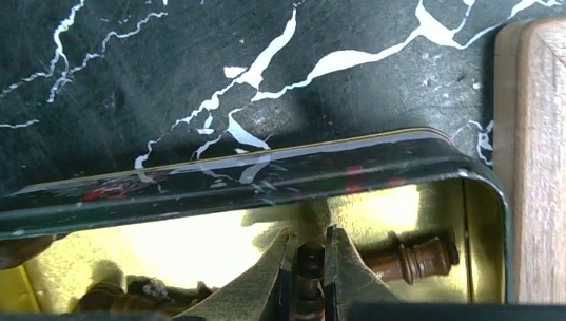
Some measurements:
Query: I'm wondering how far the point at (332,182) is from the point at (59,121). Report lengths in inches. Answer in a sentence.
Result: Measured in 3D, the distance from the point at (59,121) to the point at (332,182) is 4.4 in.
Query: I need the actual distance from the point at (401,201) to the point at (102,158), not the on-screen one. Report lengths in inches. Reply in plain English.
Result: Straight-line distance, the point at (401,201) to the point at (102,158): 4.3 in.
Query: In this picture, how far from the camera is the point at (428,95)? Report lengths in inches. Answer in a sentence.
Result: The point at (428,95) lies at roughly 6.0 in from the camera.
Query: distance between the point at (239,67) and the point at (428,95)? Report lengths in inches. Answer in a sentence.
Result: Measured in 3D, the distance from the point at (239,67) to the point at (428,95) is 2.6 in.
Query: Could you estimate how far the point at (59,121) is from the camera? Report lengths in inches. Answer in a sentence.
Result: In camera coordinates, the point at (59,121) has a depth of 6.9 in.
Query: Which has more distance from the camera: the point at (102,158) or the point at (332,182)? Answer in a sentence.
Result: Of the two, the point at (332,182) and the point at (102,158), the farther is the point at (102,158).
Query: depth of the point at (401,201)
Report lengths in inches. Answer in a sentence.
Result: The camera is separated from the point at (401,201) by 6.2 in.
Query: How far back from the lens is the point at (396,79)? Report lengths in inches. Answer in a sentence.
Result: Judging by eye, the point at (396,79) is 6.0 in from the camera.
